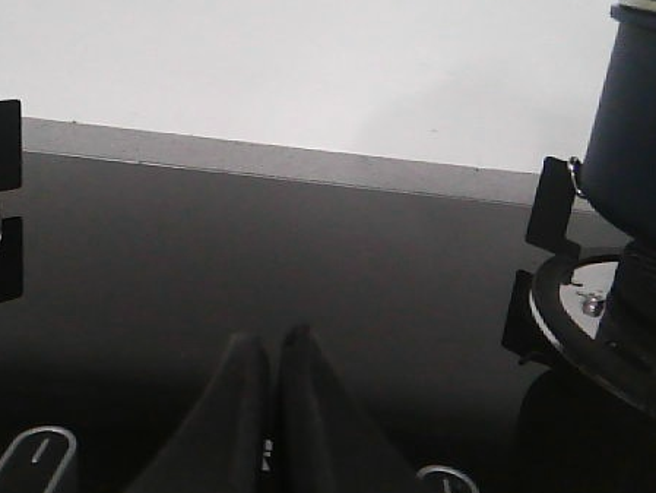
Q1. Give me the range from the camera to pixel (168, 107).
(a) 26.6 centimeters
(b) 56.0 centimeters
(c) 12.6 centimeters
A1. b

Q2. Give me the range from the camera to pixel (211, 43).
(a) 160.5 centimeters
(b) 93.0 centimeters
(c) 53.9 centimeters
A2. c

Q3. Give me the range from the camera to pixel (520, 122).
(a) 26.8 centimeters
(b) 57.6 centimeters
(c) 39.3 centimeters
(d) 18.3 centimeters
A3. b

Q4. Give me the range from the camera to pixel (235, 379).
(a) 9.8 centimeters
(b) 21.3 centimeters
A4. a

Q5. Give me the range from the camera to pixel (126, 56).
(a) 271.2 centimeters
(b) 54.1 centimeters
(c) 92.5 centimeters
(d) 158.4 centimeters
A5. b

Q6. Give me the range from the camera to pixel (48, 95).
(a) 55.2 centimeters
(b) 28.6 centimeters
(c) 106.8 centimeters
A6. a

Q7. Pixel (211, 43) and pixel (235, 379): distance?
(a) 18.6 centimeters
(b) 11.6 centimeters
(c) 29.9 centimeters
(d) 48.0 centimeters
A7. d

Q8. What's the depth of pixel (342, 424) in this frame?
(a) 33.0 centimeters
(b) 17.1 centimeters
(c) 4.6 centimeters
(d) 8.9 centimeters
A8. d

